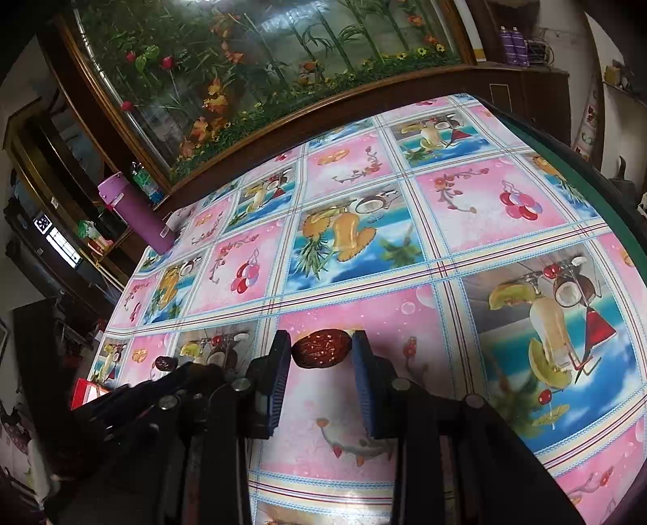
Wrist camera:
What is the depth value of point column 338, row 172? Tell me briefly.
Point column 338, row 172 has a depth from the camera of 0.330m.
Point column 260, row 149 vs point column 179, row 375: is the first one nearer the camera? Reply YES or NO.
NO.
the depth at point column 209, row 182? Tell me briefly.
Looking through the camera, point column 209, row 182 is about 1.187m away.
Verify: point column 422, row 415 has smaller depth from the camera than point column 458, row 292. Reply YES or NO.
YES.
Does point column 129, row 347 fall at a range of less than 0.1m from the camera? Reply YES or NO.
NO.
